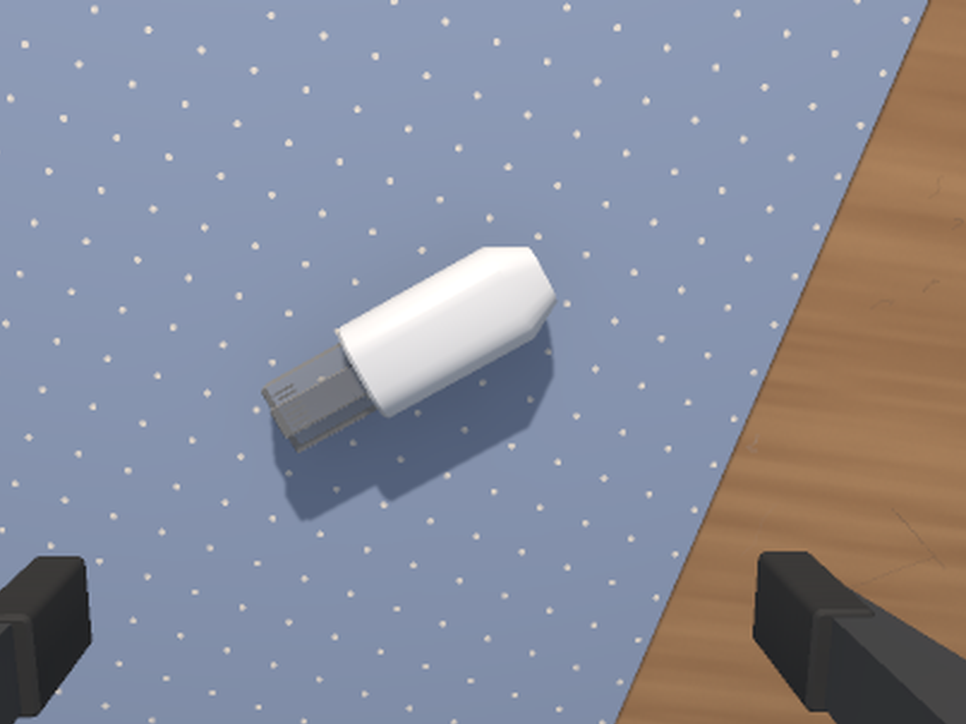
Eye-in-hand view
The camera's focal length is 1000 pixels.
Fingertips to the plug at (415, 344), what's the distance? Measure in metres. Leave out the unit. -> 0.044
After a 0.06 meters push forward along its pointing axis, is the end effector still shy of the surface at (437, 320)? -> No
Wrist camera view: which way, up or down, to aim the gripper at the surface at (437, 320)? -> up
